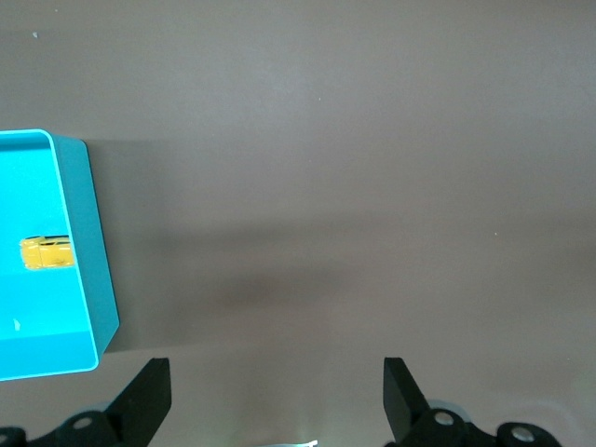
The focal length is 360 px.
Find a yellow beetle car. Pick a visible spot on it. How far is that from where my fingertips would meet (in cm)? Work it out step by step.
Where the fingertips would meet: pixel (278, 364), depth ≈ 16.4 cm
Yellow beetle car: pixel (47, 253), depth ≈ 51.7 cm
Forward = object depth − fingertip depth = 51.7 − 16.4 = 35.3 cm
Right of the fingertips ≈ -35.7 cm
Down from the fingertips ≈ -2.4 cm
Total distance = √(forward² + right² + down²) = √(35.3² + (-35.7)² + (-2.4)²) = 50.3 cm
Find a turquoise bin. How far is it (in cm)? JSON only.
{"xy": [88, 242], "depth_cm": 49.4}
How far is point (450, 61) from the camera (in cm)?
54.1
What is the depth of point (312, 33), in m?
0.513
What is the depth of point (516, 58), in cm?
55.0
